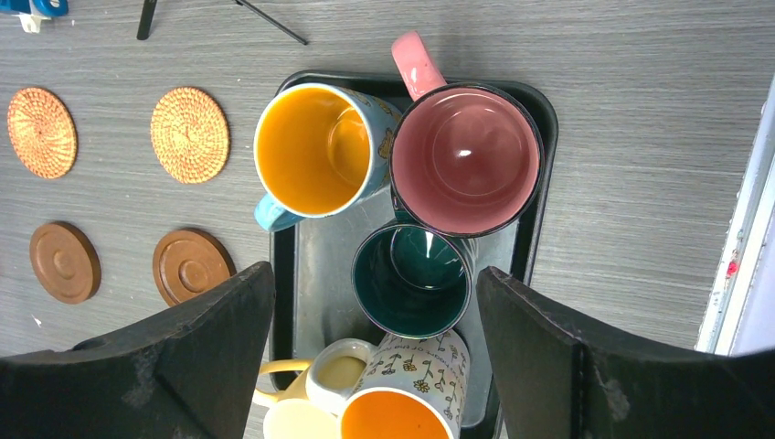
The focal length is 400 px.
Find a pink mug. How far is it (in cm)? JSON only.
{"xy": [466, 157], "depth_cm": 32.9}
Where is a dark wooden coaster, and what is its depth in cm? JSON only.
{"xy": [63, 255], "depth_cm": 50.6}
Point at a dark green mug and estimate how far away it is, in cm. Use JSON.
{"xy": [412, 264], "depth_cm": 36.6}
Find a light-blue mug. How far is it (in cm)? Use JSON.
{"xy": [326, 125], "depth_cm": 33.7}
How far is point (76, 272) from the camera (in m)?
0.504
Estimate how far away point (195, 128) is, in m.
0.404
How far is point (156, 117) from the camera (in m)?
0.415
